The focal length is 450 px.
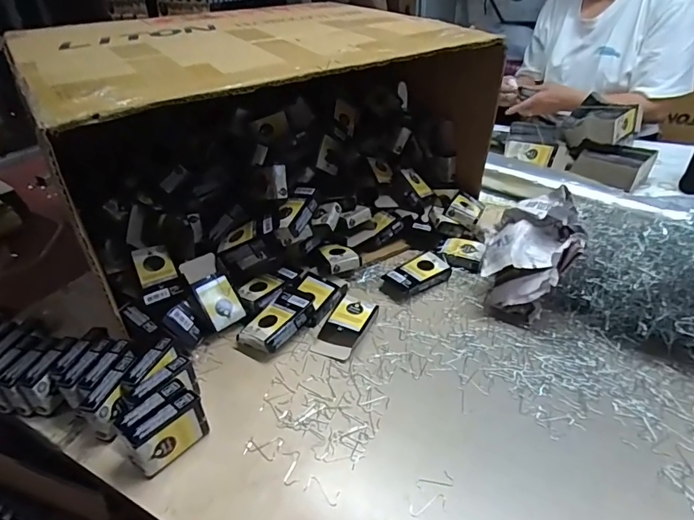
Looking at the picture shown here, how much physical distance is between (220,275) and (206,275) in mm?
20

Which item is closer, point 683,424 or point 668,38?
point 683,424

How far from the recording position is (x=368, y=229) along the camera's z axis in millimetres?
732

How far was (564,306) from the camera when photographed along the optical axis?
0.614 meters

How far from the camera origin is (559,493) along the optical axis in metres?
0.416

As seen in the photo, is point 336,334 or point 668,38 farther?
point 668,38

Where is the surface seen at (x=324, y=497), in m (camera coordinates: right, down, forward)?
(-0.022, 0.224, 0.414)

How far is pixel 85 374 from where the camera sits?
472 millimetres

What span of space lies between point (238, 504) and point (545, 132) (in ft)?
3.042

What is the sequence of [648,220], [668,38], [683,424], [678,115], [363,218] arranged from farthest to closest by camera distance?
[678,115]
[668,38]
[363,218]
[648,220]
[683,424]

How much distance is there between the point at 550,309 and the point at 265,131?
1.698 feet

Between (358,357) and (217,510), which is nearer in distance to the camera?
(217,510)

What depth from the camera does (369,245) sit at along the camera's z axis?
720 millimetres

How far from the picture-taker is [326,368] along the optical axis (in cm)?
54.4

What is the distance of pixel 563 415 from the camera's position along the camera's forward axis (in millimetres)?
481

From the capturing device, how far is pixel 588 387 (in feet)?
1.677

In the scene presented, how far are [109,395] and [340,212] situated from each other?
40.1cm

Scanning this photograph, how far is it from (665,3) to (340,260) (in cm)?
102.8

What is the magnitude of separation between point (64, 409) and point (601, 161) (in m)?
0.978

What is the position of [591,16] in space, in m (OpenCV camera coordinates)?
(0.632, -0.632, 1.180)

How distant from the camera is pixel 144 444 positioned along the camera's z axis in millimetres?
408

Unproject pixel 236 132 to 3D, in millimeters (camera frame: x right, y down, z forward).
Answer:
(-183, -211, 737)

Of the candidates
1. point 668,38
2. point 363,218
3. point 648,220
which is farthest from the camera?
point 668,38
